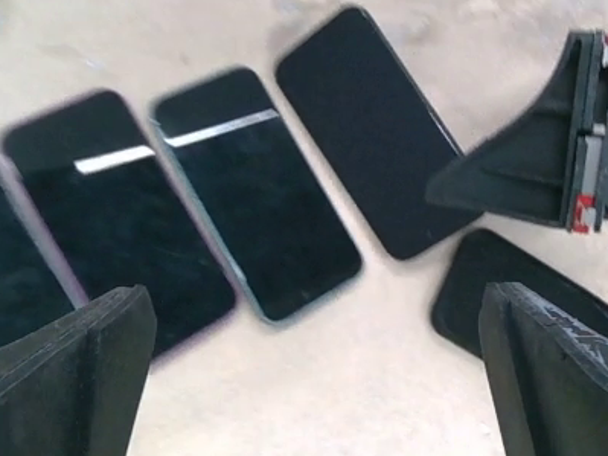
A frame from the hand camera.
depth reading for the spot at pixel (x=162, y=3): 39.4 cm
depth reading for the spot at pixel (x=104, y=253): 35.4 cm
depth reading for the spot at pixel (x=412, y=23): 43.9 cm
